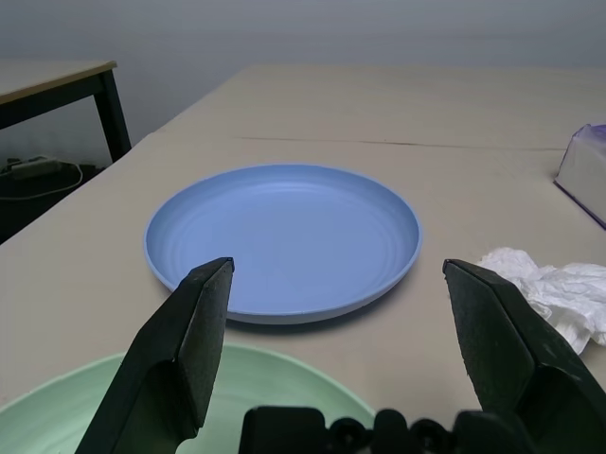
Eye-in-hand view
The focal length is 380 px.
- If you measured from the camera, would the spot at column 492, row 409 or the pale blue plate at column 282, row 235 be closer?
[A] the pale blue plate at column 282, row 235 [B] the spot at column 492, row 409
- [B] the spot at column 492, row 409
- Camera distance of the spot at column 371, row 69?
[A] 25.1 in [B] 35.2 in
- [B] 35.2 in
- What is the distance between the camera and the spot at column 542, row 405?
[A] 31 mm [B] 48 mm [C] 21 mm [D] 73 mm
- [D] 73 mm
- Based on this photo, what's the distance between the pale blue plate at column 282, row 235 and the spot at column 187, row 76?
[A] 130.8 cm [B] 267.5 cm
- [A] 130.8 cm
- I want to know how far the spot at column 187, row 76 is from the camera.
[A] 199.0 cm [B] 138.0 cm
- [B] 138.0 cm
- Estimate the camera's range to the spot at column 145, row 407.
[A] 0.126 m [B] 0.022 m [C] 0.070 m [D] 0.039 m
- [C] 0.070 m
